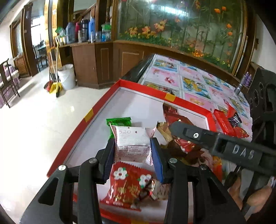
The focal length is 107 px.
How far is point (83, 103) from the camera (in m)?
1.34
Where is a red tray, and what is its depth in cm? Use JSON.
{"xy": [89, 113], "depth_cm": 17.5}
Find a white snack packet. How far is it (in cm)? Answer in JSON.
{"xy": [132, 144], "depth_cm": 10.0}
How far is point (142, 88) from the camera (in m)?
0.26
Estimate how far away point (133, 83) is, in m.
0.26
